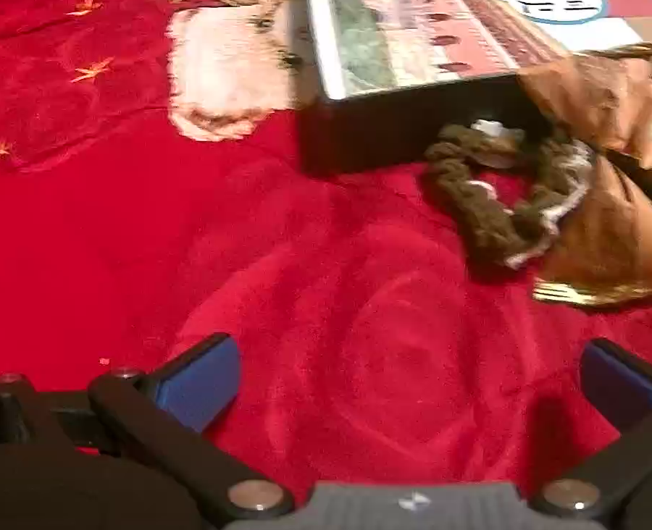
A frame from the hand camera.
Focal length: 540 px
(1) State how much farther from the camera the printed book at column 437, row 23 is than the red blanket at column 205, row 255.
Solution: Close to 0.083 m.
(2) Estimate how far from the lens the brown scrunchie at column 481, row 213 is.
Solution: Depth: 0.190 m.
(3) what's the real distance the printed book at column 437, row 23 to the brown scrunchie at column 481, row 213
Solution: Close to 0.161 m.
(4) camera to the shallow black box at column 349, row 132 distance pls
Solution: Estimated at 0.214 m.
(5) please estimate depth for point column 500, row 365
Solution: Roughly 0.166 m.
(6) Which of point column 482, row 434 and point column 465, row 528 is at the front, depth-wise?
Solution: That would be point column 465, row 528.
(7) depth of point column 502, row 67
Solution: That's 0.258 m.
